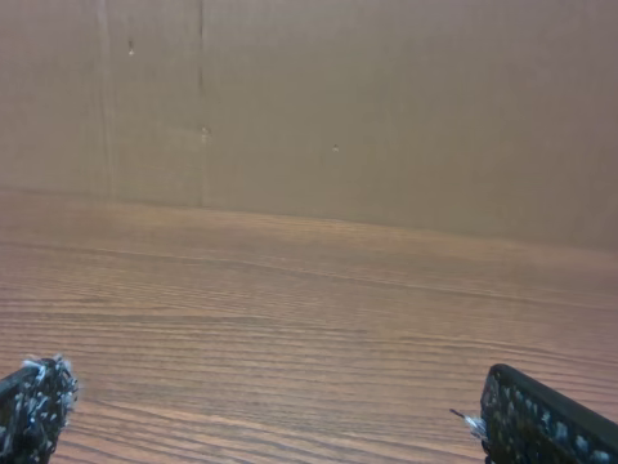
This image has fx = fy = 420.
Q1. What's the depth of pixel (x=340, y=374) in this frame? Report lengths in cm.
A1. 35.1

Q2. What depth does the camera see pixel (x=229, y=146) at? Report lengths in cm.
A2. 60.1

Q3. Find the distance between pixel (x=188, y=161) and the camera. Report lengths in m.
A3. 0.612

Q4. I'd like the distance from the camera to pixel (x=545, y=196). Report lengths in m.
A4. 0.616

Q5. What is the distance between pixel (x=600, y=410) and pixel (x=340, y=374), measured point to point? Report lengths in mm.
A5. 208

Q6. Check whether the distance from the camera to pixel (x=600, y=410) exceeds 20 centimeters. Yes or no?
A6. yes

